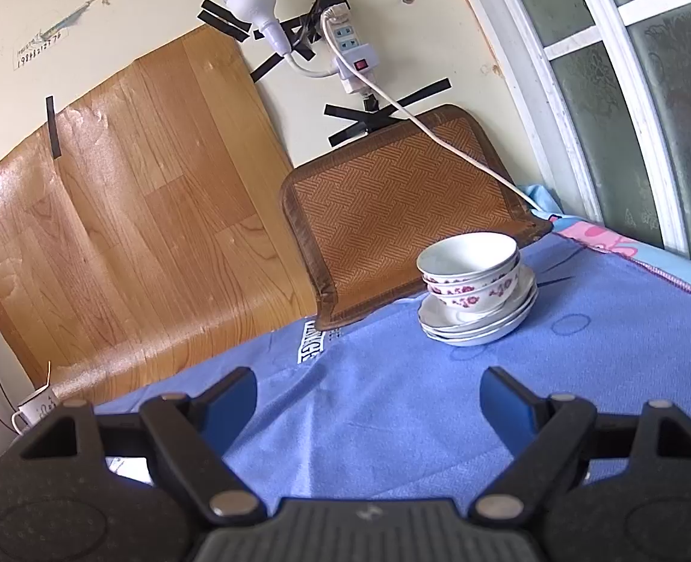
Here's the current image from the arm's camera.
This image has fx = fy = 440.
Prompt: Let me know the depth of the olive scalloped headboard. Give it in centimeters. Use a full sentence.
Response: The camera can't see the olive scalloped headboard from here.

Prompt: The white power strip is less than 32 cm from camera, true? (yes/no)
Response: no

